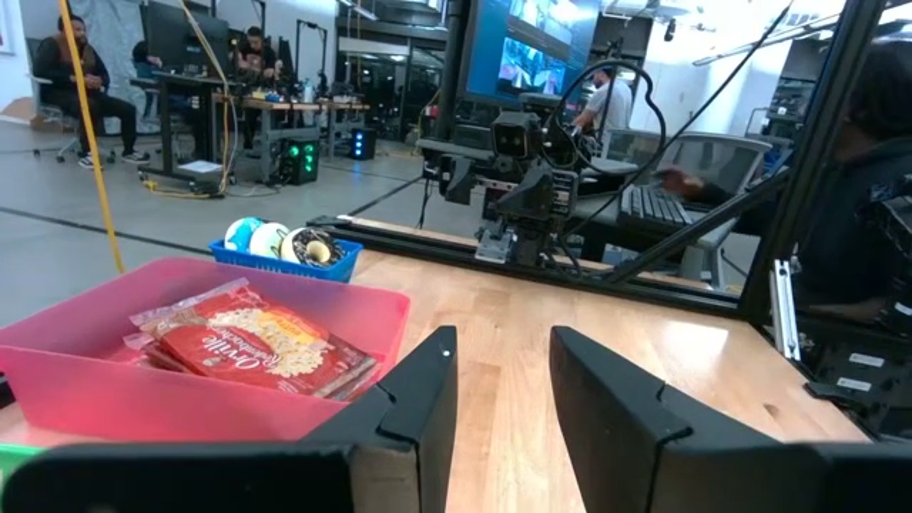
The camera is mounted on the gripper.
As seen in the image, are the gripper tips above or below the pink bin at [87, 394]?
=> Above.
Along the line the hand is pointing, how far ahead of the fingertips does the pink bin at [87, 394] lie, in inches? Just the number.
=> 6
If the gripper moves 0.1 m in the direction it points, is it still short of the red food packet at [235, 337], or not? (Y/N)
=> Y.
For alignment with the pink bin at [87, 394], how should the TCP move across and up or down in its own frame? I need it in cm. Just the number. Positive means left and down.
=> [25, 12]
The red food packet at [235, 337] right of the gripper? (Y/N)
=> N.
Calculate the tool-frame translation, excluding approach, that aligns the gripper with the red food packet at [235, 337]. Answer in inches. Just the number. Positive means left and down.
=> [8, 5]
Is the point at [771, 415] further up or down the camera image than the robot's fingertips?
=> Down.
